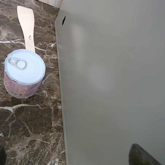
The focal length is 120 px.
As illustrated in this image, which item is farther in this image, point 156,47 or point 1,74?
point 1,74

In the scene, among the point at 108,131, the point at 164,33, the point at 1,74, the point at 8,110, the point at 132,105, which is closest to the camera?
the point at 164,33

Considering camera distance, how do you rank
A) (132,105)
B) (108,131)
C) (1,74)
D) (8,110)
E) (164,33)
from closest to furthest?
(164,33), (132,105), (108,131), (8,110), (1,74)

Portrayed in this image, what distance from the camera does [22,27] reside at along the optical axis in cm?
33.5

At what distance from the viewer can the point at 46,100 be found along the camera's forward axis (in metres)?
0.28

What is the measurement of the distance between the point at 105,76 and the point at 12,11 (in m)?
0.35

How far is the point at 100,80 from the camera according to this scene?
0.619 ft

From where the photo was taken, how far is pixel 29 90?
0.767ft

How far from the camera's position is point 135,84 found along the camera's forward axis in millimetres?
140

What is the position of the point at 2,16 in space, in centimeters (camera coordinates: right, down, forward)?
(-22.2, -17.2, 31.9)

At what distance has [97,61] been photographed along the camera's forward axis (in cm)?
20.0

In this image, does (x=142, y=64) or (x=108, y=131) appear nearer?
(x=142, y=64)

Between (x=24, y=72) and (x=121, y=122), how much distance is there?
0.579ft

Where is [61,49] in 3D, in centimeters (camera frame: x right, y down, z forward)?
(-5.9, -8.5, 33.6)

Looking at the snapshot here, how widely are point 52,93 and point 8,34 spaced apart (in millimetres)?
187

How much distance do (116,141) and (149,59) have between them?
0.301 ft

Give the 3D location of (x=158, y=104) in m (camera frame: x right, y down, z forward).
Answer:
(0.065, 0.018, 0.120)

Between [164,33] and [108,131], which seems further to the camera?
[108,131]

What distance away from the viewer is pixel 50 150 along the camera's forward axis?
24.2cm

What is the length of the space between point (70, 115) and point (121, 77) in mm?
142

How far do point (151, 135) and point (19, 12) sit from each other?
1.370 feet

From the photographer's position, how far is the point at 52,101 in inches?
11.39

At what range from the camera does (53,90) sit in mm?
304
